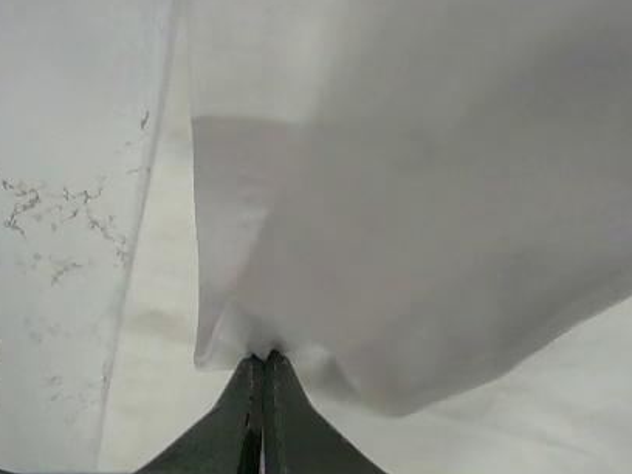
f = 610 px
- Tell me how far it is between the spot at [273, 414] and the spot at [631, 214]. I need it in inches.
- ~6 inches
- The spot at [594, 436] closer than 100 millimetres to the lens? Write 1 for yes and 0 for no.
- 0
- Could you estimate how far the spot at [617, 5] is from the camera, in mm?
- 176 millimetres or so.
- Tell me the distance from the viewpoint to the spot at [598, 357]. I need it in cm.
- Maybe 26 centimetres.
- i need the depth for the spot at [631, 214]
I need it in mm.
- About 210 millimetres.
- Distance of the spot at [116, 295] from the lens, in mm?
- Estimated at 253 millimetres.
